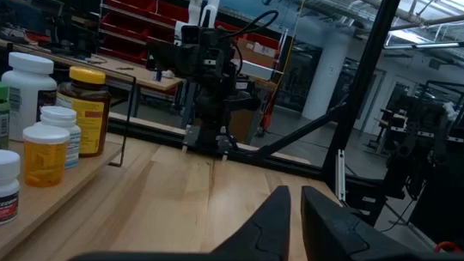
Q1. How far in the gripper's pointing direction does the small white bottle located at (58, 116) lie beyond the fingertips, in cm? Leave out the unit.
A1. 26.4

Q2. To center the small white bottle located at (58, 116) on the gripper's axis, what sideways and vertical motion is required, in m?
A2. 0.298 left and 0.025 down

